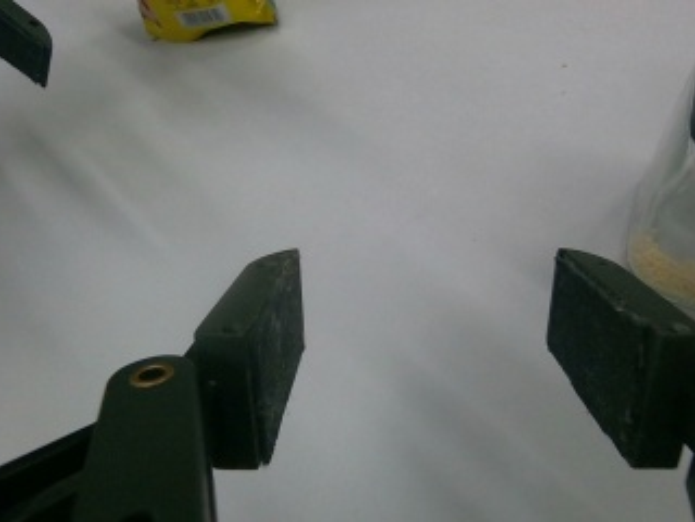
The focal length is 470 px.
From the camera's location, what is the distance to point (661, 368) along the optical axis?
0.216 ft

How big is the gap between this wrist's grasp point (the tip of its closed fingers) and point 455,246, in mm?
90

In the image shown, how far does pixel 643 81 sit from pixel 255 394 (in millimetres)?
250

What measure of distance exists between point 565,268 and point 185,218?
0.192m

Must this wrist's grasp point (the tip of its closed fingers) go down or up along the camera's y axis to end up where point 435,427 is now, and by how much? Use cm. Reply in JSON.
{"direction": "down", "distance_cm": 5.0}

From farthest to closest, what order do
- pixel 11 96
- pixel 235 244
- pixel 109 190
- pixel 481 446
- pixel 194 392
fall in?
pixel 11 96 > pixel 109 190 > pixel 235 244 > pixel 481 446 > pixel 194 392

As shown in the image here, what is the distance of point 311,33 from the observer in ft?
1.010

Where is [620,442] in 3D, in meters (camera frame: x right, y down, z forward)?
(0.045, 0.030, 0.074)

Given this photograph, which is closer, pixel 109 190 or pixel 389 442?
pixel 389 442

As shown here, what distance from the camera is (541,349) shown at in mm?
164

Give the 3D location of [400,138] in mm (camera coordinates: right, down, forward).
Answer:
(27, -62, 238)

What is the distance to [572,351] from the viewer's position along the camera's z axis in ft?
0.291

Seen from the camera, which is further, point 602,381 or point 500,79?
point 500,79

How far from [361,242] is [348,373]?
59 millimetres

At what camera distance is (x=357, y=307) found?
0.190m

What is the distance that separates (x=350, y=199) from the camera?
22.3 centimetres

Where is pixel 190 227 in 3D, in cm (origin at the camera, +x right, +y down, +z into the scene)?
(-7.5, -1.6, 23.4)

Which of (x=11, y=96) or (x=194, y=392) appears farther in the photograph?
(x=11, y=96)

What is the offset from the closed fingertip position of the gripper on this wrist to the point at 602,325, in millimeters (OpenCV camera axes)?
(25, 5, -33)

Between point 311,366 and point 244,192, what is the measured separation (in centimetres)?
10.2

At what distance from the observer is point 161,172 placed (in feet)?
0.855

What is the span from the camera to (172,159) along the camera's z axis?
0.870 ft

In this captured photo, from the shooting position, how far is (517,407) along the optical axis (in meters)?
0.155

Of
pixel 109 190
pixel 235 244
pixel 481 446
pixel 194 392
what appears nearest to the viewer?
pixel 194 392

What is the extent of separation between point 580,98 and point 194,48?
24.7cm

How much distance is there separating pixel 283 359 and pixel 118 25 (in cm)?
36.9

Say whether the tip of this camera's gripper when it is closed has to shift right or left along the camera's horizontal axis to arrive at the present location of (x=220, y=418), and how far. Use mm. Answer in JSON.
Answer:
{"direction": "left", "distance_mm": 38}
